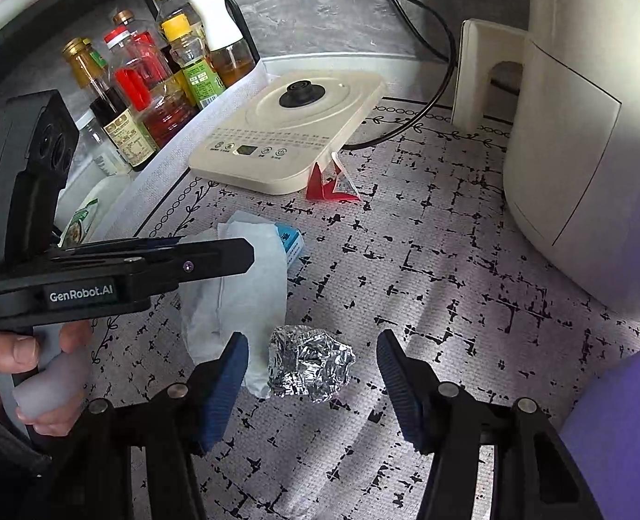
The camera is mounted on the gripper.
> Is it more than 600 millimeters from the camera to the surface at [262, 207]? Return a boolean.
false
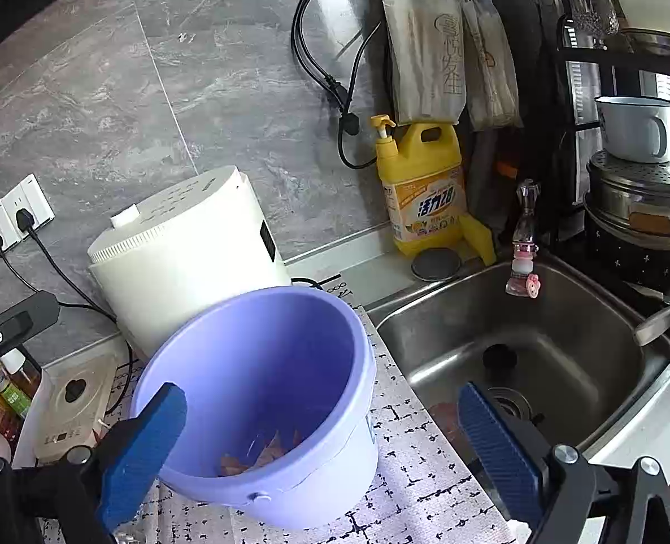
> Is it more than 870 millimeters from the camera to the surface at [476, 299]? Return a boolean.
false
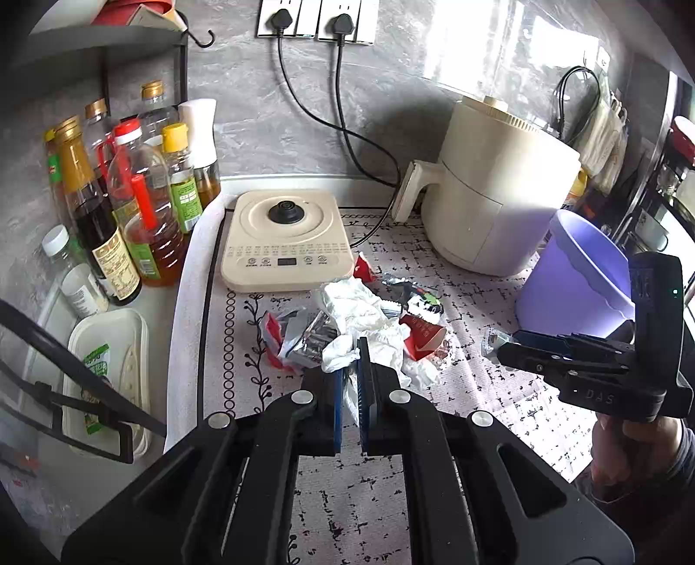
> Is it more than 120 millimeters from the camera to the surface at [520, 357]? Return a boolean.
true
